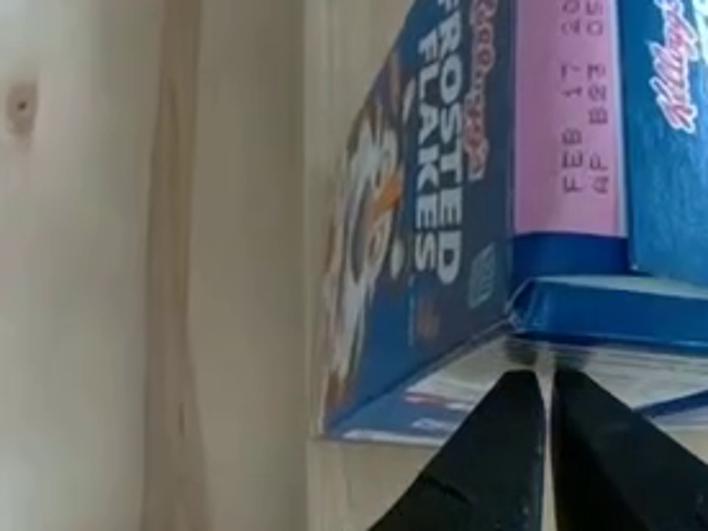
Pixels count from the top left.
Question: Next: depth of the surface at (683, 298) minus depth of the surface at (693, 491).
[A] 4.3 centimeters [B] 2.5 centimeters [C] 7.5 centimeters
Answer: [B] 2.5 centimeters

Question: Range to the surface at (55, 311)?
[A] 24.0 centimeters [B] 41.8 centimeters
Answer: [A] 24.0 centimeters

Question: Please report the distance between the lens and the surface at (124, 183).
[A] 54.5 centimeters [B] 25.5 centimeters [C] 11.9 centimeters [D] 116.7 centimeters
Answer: [B] 25.5 centimeters

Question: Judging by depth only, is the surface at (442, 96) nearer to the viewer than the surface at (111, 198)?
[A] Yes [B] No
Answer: [A] Yes

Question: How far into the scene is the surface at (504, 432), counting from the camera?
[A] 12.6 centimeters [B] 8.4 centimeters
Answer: [B] 8.4 centimeters

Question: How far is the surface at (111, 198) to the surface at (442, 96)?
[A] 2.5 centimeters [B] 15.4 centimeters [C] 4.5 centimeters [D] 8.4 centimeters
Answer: [B] 15.4 centimeters

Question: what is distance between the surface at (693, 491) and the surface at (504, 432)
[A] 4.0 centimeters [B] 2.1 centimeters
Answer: [B] 2.1 centimeters

